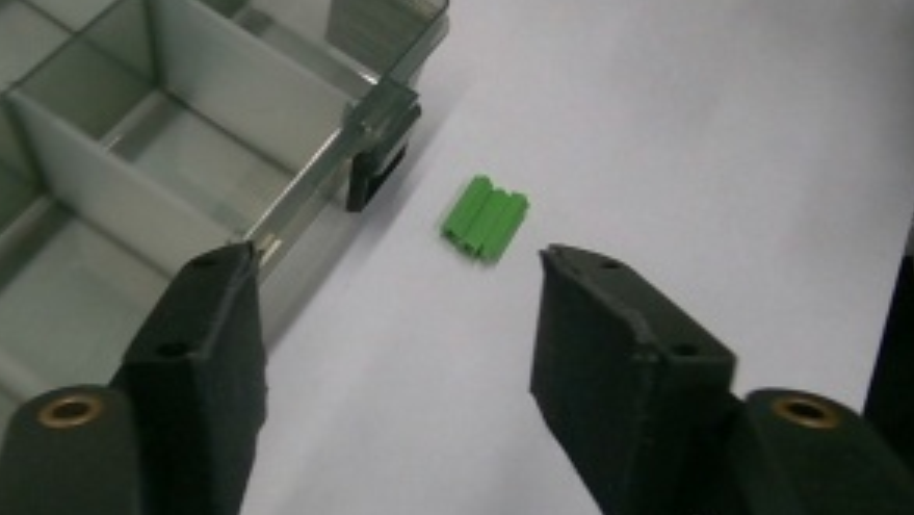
the small ribbed block aperture needed:
2.0 centimetres
